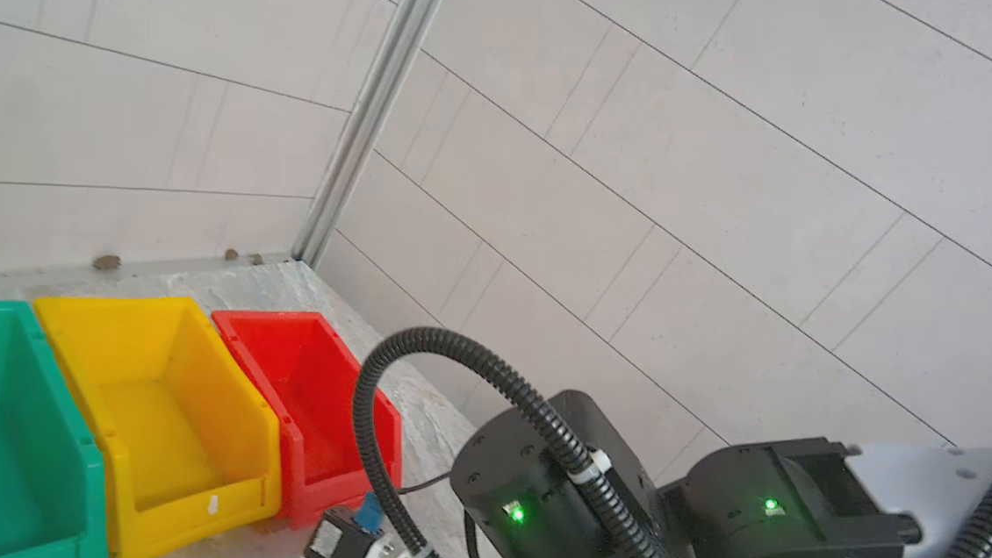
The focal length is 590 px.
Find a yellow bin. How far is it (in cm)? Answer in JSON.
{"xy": [182, 420], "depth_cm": 48.5}
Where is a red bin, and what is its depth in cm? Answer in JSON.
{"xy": [292, 354], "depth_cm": 56.2}
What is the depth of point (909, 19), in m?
0.51
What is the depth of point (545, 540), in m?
0.25
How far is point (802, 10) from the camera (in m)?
0.54
